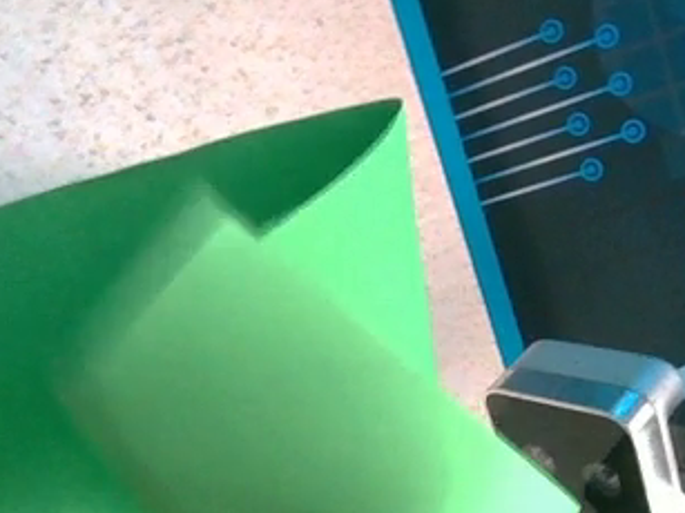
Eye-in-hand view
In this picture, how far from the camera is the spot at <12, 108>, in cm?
About 35.3cm from the camera.
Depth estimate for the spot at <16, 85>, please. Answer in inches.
Estimated at 14.1in.
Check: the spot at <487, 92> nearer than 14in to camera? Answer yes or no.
No.
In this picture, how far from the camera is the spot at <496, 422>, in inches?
I'd estimate 8.1in.
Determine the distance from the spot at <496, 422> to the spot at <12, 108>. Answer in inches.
They're about 9.5in apart.
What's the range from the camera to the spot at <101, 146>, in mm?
Its depth is about 386mm.
